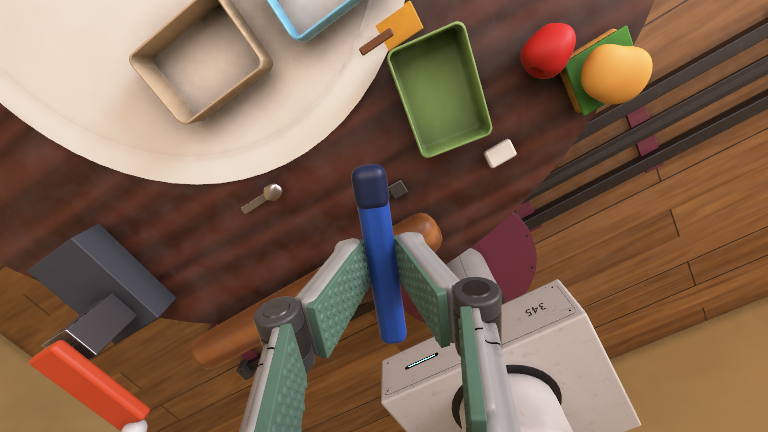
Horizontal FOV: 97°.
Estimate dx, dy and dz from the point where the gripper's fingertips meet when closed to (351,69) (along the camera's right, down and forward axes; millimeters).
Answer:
(-39, -205, 265)

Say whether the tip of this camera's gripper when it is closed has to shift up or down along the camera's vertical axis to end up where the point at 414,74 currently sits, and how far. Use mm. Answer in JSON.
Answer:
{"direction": "up", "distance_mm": 199}

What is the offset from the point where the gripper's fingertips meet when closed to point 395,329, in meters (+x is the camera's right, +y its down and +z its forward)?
(0.007, 0.033, 0.014)

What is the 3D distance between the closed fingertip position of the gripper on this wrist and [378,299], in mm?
18

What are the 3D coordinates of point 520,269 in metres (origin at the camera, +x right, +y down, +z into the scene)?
(0.426, 0.167, 1.068)

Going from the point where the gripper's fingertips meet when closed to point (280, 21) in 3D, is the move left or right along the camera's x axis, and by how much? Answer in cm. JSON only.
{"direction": "left", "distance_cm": 11.0}

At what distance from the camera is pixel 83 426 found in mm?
1623

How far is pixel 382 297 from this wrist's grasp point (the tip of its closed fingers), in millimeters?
16

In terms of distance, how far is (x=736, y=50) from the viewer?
1.017 metres

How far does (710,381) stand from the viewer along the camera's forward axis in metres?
1.283

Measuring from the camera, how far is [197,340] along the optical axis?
0.559 m

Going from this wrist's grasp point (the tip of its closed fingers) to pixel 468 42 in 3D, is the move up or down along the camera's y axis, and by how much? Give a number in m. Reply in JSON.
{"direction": "up", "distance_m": 0.213}

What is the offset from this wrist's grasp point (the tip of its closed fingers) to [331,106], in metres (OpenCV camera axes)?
(-0.067, -0.165, 0.283)

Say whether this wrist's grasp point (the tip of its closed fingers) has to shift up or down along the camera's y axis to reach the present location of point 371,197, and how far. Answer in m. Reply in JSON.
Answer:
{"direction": "up", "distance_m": 0.032}

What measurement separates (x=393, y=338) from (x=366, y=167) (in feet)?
0.291

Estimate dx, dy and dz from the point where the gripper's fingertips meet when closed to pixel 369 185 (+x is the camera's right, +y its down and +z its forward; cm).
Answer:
(-0.5, -3.7, -1.6)

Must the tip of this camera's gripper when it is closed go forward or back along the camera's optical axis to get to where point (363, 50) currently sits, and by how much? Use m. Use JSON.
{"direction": "forward", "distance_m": 0.255}

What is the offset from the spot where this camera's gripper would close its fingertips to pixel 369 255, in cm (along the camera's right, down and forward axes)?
(-0.6, -0.6, -0.1)
